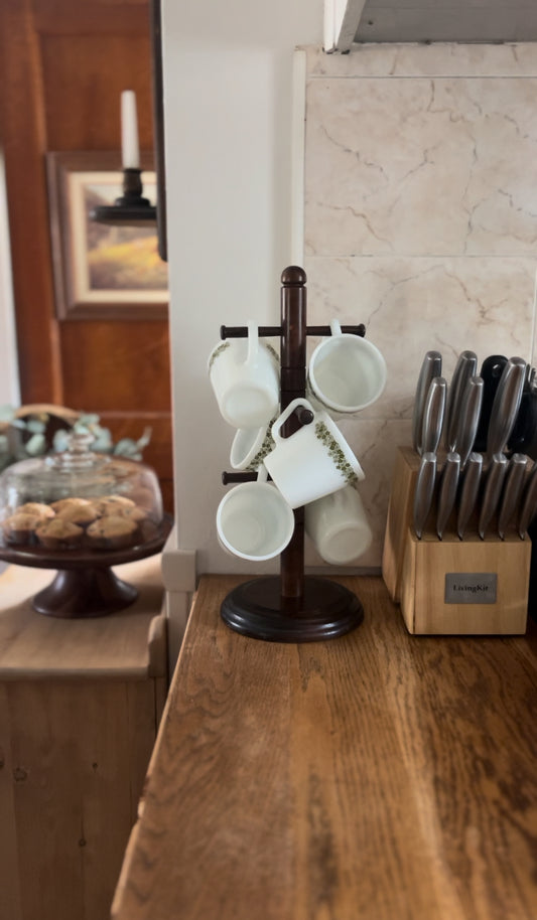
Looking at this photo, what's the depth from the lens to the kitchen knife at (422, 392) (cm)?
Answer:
About 126.0 cm from the camera.
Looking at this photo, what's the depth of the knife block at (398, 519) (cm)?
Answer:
About 127.1 cm from the camera.
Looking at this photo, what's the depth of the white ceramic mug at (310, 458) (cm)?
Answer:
About 115.8 cm from the camera.
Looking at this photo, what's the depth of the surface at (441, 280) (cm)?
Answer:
About 132.6 cm from the camera.
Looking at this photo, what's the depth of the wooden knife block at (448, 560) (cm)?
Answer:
About 120.4 cm from the camera.
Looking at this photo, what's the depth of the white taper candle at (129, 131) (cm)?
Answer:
About 169.6 cm from the camera.
